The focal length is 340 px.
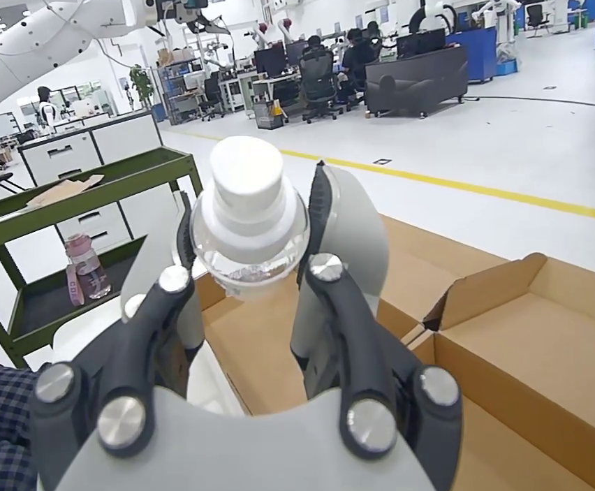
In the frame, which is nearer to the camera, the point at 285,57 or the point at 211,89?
the point at 285,57

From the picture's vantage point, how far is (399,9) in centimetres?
366.4

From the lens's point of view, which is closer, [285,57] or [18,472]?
[18,472]

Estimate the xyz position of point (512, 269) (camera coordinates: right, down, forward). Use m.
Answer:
(0.284, 0.032, 0.474)

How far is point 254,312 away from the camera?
0.580 metres

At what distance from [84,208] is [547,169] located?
8.347 feet

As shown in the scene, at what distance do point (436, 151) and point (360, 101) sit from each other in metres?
2.592

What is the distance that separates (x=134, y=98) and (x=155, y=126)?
16.107ft

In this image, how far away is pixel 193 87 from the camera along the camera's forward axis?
5.721 metres

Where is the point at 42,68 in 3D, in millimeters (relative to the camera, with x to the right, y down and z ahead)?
(-418, -283, 457)

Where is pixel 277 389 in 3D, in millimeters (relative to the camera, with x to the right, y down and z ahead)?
(-29, 184, 454)

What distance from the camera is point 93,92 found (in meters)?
5.443

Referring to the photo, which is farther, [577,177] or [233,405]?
[577,177]

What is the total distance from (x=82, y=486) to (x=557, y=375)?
16.34 inches

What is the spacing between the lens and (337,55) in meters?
4.538

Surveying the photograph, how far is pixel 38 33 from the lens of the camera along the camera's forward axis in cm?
41.7

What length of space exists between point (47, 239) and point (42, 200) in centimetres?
221.5

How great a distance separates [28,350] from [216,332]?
68.4cm

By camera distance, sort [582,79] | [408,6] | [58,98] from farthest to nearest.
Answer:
[58,98], [582,79], [408,6]

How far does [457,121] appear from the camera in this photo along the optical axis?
3.398 meters

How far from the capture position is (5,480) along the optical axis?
501 mm

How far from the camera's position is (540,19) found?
5870 mm

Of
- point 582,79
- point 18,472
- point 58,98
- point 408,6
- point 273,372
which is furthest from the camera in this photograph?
point 58,98
